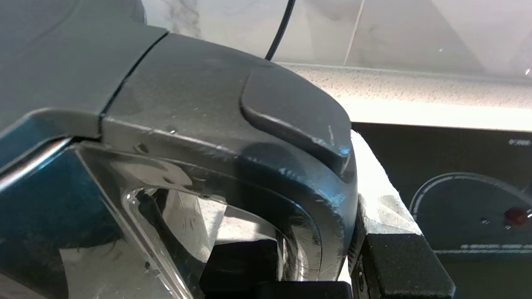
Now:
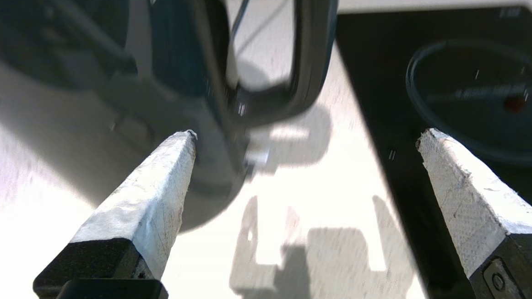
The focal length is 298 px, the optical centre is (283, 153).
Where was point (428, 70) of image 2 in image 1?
[431, 205]
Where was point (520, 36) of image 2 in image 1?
[528, 169]
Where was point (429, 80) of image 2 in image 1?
[431, 219]
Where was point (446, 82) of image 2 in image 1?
[450, 224]
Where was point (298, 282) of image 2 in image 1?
out of view
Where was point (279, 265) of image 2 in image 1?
out of view
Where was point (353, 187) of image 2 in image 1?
out of view
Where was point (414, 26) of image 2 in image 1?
[418, 145]
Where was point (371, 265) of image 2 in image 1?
out of view
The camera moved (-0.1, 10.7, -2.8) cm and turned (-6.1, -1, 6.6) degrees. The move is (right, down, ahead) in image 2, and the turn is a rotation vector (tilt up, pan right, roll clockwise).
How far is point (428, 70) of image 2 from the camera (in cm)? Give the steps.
In image 1: (431, 205)
Lens distortion: small
Corrected for the turn = (431, 205) rotated by (6.1, 1, -6.6) degrees = (439, 156)
Disparity in y = 156 - 70 = 86 px
Pixels from centre = 156 - 153 = 3 px
Depth = (focal length * move down - pixels from centre * move ahead) / disparity = (298 * 10.7 - 3 * (-2.8)) / 86 = (3188.6 - (-8.4)) / 86 = 3197 / 86 = 37.2 cm
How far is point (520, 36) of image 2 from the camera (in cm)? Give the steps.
In image 1: (528, 169)
Lens distortion: small
Corrected for the turn = (528, 169) rotated by (6.1, 1, -6.6) degrees = (536, 108)
Disparity in y = 108 - 36 = 72 px
Pixels from centre = 108 - 153 = -45 px
Depth = (focal length * move down - pixels from centre * move ahead) / disparity = (298 * 10.7 - (-45) * (-2.8)) / 72 = (3188.6 - 126) / 72 = 3062.6 / 72 = 42.5 cm
